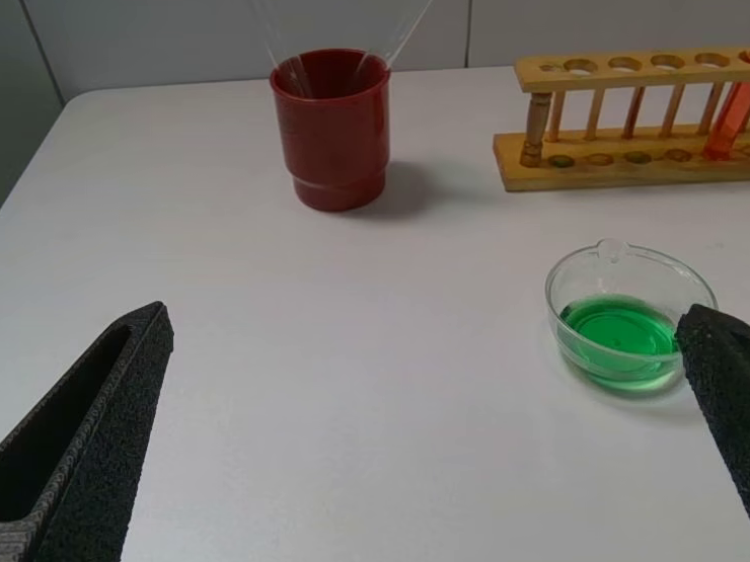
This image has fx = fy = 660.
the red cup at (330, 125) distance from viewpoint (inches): 16.8
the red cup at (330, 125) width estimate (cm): 7.4
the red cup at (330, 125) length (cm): 11.7
